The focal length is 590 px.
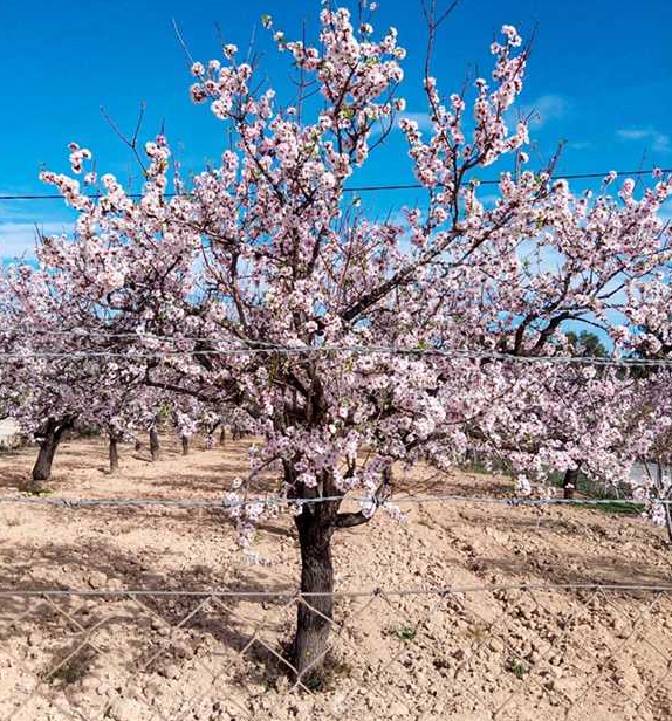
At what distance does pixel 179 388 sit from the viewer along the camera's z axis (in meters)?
5.27

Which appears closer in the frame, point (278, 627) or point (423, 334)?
point (423, 334)

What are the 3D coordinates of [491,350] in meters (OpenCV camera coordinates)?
(1.49, -0.10, 5.65)

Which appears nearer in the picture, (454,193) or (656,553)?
(454,193)

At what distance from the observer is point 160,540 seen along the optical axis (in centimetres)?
909

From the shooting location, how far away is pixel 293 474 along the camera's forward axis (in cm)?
537

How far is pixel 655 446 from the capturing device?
11.2m

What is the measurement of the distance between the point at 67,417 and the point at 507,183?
10255 mm

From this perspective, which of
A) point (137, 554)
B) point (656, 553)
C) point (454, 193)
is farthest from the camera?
point (656, 553)

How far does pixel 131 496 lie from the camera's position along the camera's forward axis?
12862mm

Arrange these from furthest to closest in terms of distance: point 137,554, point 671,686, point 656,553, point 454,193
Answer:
1. point 656,553
2. point 137,554
3. point 671,686
4. point 454,193

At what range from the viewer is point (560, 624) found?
684 centimetres

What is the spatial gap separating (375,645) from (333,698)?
990 mm

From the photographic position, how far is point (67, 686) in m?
4.99

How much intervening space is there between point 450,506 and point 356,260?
8.64m

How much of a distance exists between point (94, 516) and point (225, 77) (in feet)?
27.3

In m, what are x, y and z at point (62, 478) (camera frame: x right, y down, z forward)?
(-6.83, 2.94, 14.76)

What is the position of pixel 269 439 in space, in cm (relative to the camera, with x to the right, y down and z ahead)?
(-56, 68, 504)

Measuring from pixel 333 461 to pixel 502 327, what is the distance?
251 cm

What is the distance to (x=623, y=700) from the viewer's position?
529 cm

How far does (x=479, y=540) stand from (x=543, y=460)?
5.45 m

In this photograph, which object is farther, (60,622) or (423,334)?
(60,622)

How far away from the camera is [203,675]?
17.5 feet
